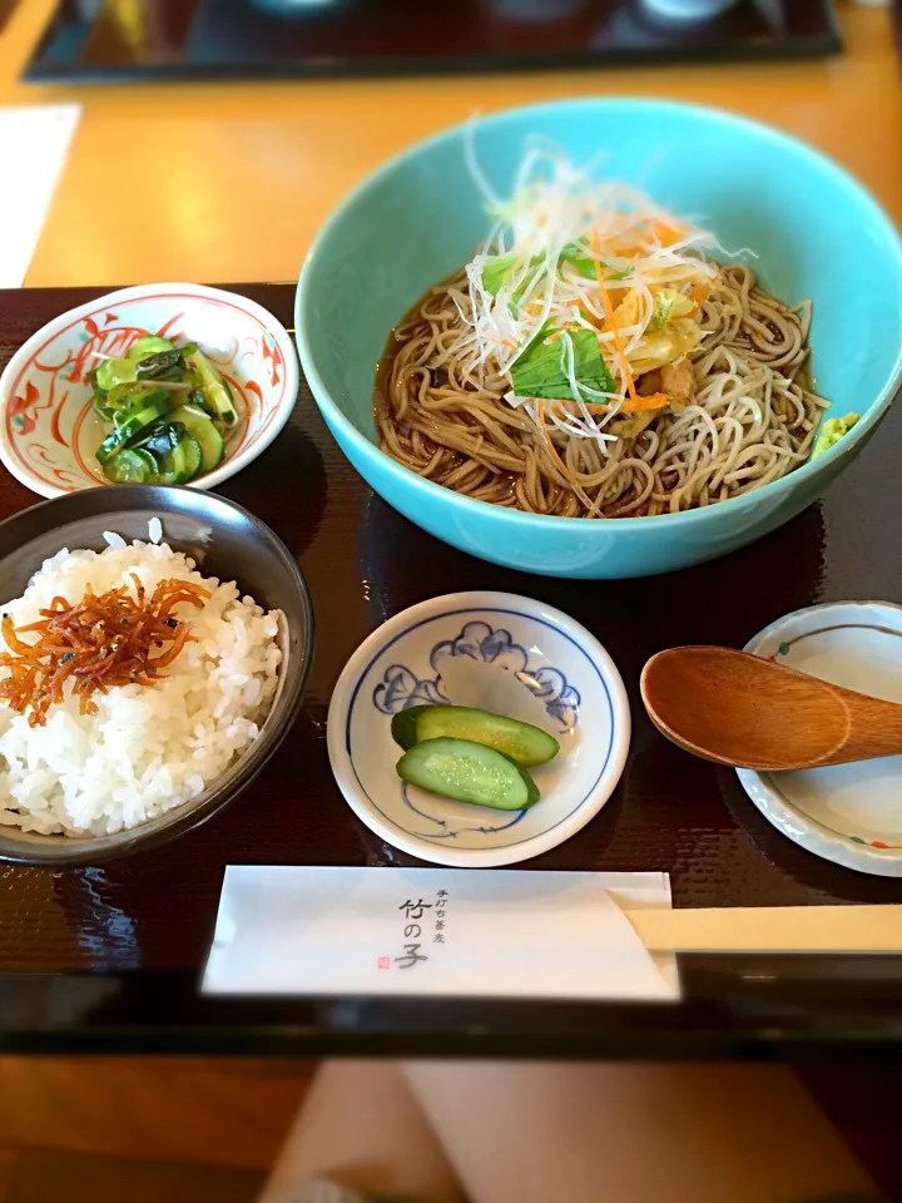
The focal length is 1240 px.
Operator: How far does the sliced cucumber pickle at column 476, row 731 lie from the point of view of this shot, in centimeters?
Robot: 38.6 cm
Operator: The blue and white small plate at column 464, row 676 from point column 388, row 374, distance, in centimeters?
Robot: 12.9 cm
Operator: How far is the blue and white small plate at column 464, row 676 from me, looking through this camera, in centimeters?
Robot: 40.8 cm
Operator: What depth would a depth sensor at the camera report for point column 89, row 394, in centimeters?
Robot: 47.9 cm
